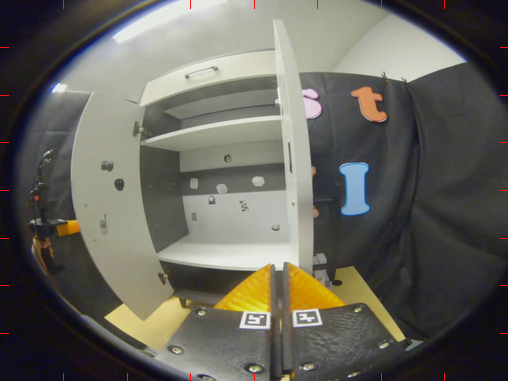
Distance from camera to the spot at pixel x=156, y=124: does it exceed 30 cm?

yes

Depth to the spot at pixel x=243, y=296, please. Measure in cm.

9.1 cm

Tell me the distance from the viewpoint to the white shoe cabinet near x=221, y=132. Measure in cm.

52.3 cm

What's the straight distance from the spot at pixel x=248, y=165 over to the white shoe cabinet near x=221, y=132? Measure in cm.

26.0 cm

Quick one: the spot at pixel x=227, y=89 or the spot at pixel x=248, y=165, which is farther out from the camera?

the spot at pixel x=248, y=165

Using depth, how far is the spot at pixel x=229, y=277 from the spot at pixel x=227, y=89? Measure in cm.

86.4 cm

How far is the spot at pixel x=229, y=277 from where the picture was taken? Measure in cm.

67.6 cm

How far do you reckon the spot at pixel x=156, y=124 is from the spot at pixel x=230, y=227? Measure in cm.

63.5 cm

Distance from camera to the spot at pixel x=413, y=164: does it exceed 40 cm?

yes

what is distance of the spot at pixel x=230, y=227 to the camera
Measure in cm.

80.3 cm

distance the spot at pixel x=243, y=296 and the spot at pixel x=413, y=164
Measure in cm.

114.5 cm

